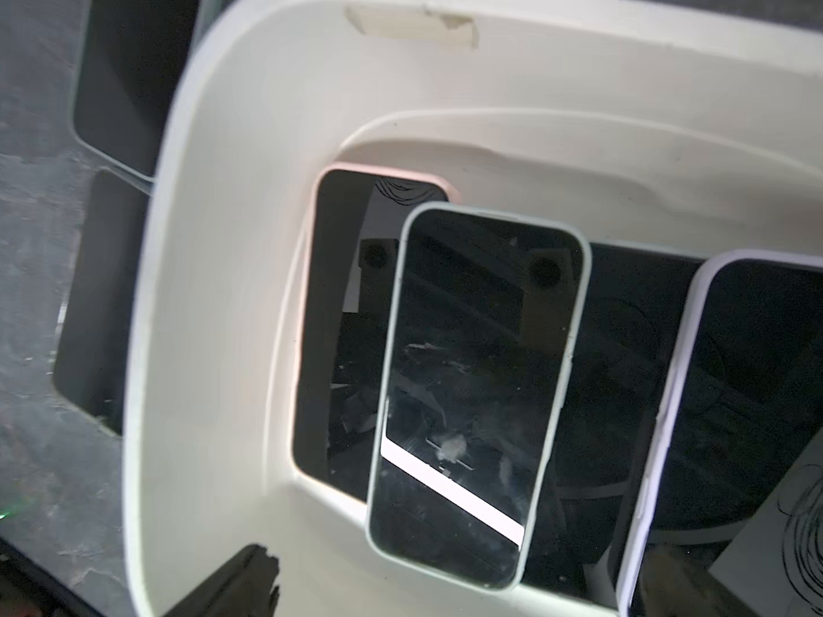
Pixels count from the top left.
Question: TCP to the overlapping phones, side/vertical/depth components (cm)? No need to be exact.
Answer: Right: 0cm / up: 0cm / forward: 7cm.

